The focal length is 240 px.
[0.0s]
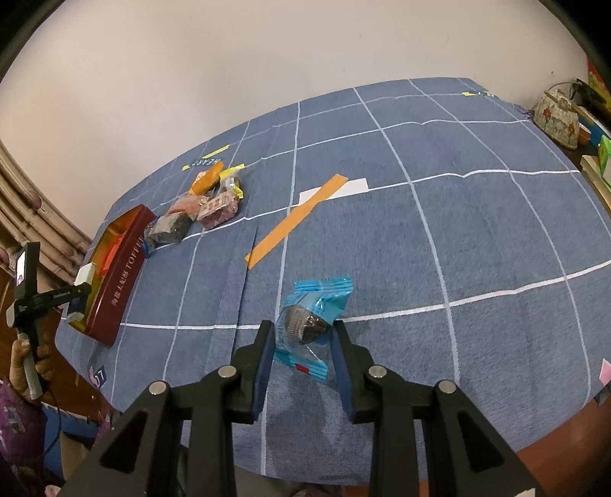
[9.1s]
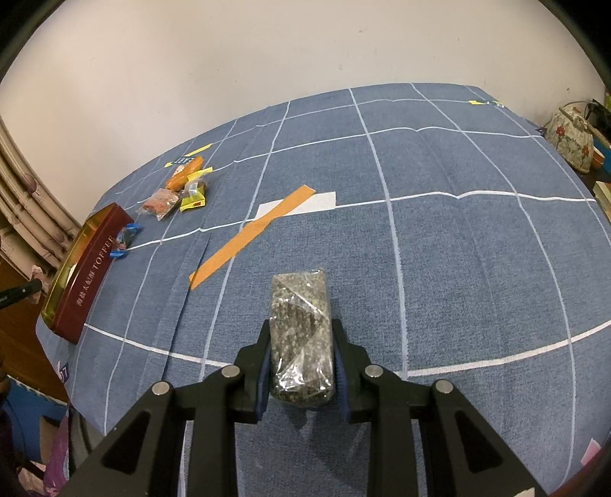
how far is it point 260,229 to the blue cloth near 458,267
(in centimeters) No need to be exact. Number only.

16

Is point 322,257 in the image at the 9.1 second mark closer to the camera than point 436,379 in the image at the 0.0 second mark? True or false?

false

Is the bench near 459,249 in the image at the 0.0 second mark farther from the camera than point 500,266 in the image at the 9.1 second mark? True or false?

true

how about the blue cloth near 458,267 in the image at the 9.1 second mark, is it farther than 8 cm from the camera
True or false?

true

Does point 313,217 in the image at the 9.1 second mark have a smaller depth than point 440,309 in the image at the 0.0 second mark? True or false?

false

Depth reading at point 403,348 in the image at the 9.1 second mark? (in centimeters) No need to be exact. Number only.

11

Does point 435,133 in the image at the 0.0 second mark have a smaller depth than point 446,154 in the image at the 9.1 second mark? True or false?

false

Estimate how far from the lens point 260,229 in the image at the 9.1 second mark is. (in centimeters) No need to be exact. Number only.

20

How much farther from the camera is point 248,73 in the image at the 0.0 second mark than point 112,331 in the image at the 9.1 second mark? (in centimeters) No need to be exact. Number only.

19

